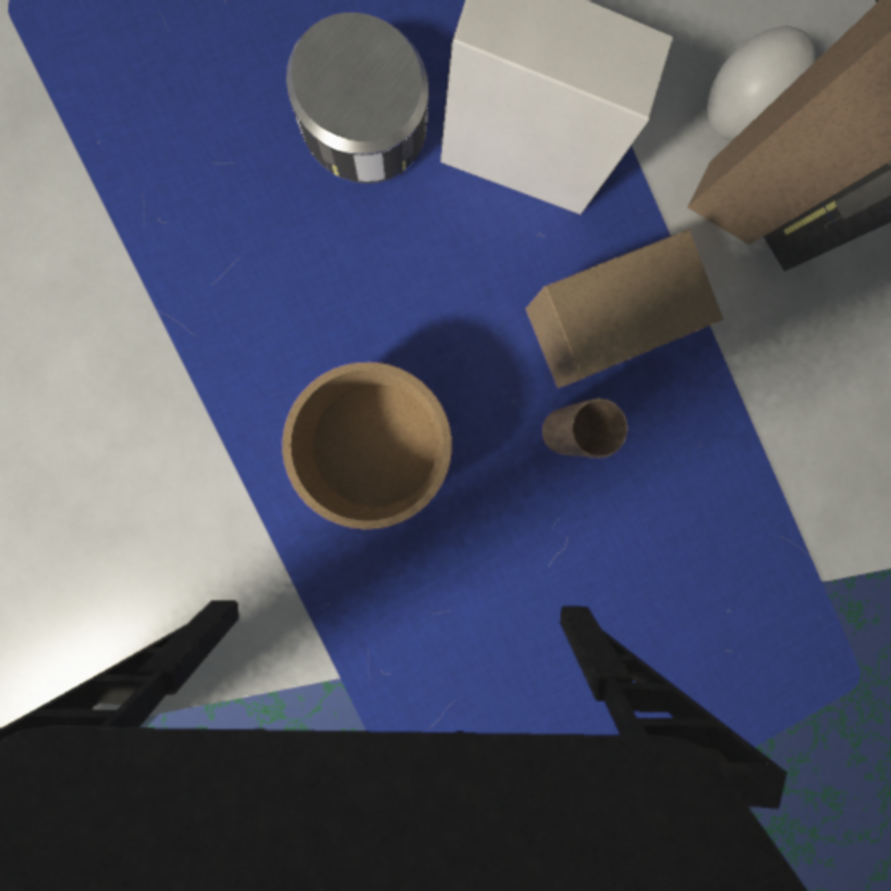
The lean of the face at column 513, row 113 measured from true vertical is 0°.
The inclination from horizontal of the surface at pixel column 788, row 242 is 90°.
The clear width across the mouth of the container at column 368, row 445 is 8.4 cm.
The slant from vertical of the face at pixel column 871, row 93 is 0°.
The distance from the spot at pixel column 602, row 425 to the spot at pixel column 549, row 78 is 18.9 cm.
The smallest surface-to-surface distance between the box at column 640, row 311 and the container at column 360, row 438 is 8.8 cm.
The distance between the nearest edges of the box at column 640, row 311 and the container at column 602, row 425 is 1.4 cm.
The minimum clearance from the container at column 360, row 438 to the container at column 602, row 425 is 7.1 cm.
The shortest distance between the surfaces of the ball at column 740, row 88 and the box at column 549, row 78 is 7.6 cm.
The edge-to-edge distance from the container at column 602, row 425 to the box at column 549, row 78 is 14.0 cm.
